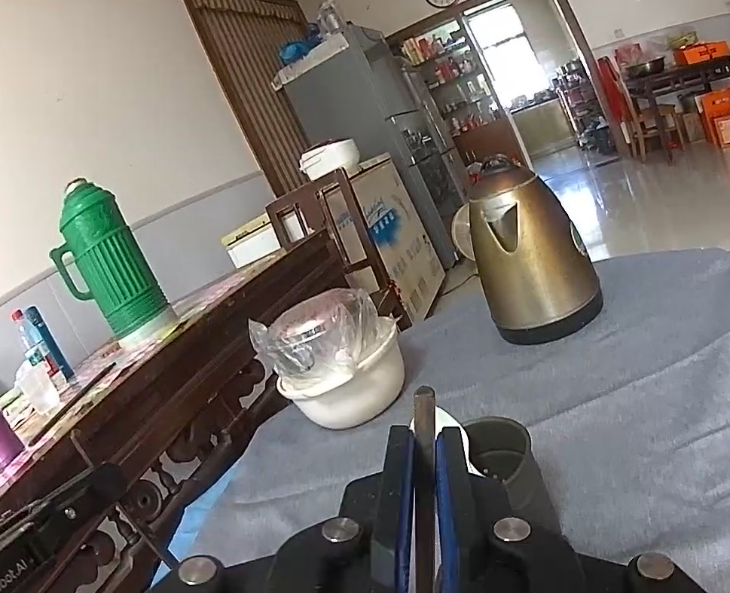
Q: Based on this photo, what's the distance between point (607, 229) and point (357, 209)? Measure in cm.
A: 160.4
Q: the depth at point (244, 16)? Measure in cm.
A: 282.3
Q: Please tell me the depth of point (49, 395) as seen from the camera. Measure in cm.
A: 71.5
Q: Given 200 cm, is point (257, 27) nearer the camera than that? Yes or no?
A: no
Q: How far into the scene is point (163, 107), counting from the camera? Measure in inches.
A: 80.2
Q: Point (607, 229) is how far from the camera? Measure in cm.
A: 241.7
